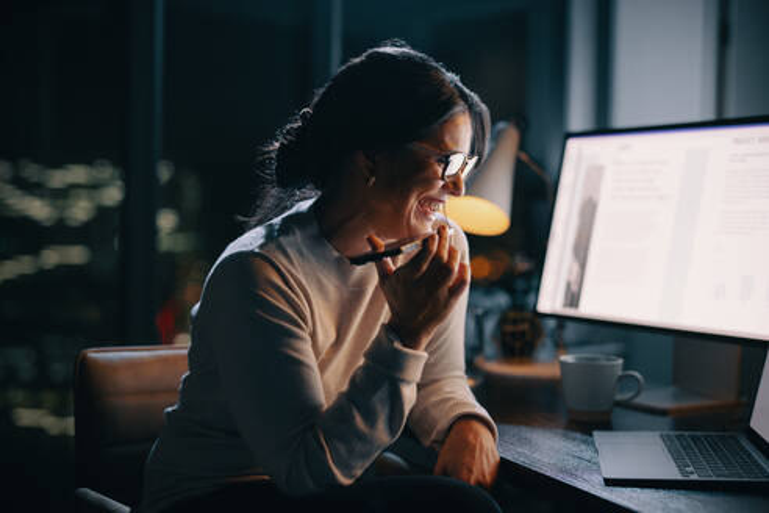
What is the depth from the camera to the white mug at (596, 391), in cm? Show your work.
Edge pixels: (561, 383), (644, 383)
Physical span across the view ~ 14.3 cm
Span in the image = 644 - 561 = 83 px
Focal length ~ 620 px
Depth = focal length * physical span / span in the image = 620 * 14.3 / 83 = 106.8 cm
